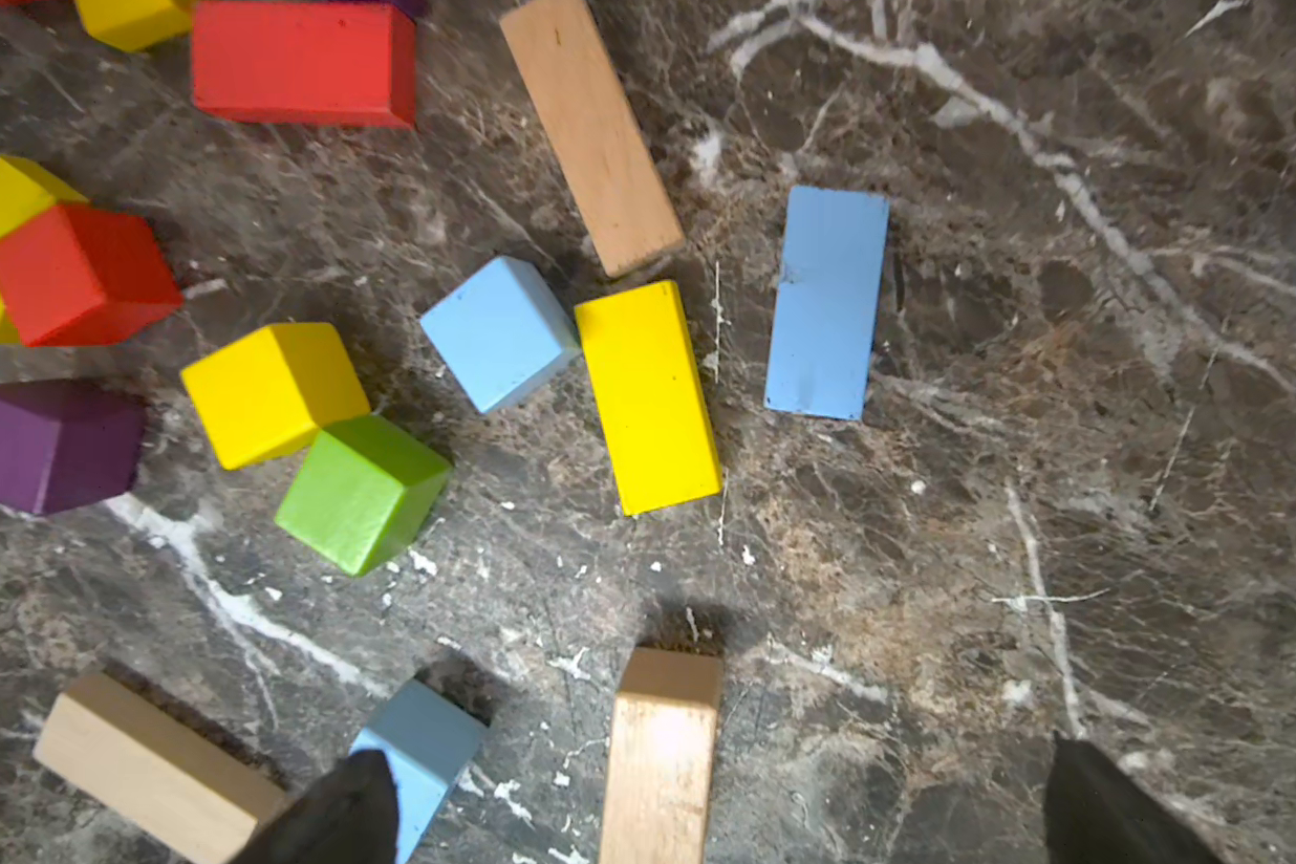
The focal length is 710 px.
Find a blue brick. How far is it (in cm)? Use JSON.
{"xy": [826, 303], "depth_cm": 20.1}
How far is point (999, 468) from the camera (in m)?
0.22
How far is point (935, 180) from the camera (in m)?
0.21
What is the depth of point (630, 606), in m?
0.23
